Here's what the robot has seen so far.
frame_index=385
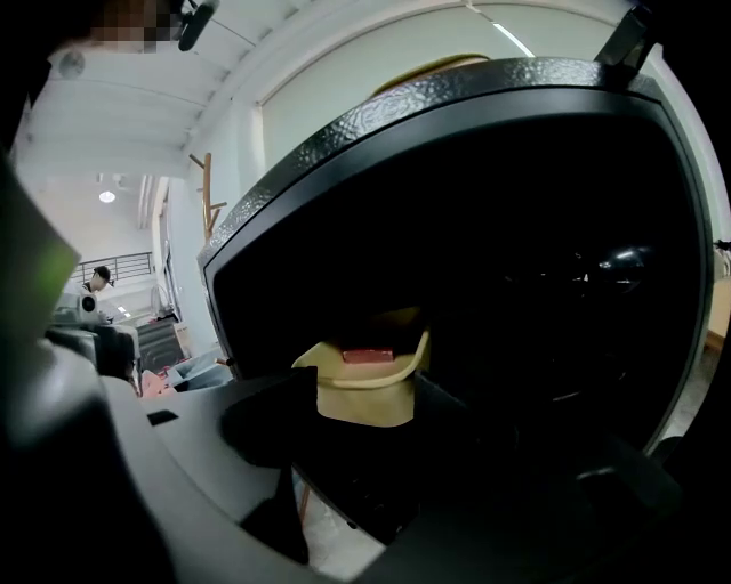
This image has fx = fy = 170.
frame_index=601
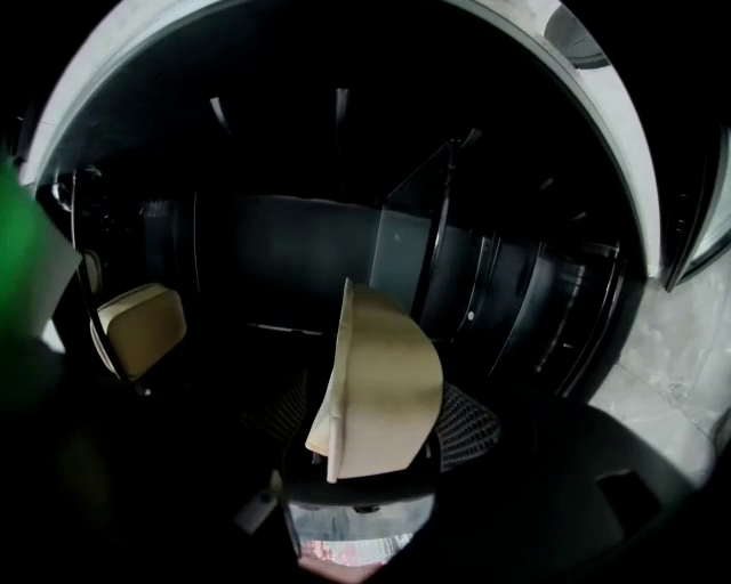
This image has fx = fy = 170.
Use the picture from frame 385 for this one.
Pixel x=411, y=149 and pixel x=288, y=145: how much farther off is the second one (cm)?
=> 77.7 centimeters
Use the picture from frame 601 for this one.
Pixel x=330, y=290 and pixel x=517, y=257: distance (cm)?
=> 39.4 centimeters
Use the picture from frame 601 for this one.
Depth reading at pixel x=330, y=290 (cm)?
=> 35.5 centimeters
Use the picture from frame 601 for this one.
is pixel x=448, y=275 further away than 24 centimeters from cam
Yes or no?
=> yes
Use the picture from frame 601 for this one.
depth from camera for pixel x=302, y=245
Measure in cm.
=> 32.0 centimeters
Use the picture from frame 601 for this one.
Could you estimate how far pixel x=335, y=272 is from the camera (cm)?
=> 34.4 centimeters
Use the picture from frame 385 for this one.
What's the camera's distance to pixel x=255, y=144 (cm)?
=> 85.2 centimeters
